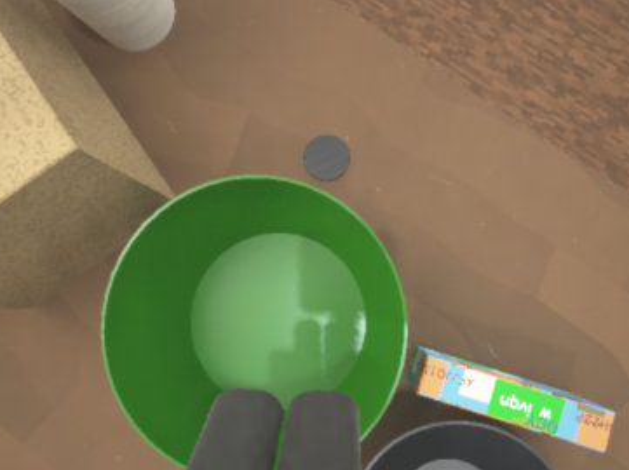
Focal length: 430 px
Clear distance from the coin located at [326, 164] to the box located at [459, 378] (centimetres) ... 10.0
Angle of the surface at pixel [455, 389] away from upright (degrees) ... 90
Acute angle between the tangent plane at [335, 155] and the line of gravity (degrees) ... 90
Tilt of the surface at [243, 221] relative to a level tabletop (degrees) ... 72
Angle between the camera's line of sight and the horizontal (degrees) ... 80
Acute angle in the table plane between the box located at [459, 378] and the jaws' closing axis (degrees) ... 16
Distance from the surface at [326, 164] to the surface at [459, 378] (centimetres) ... 13.1
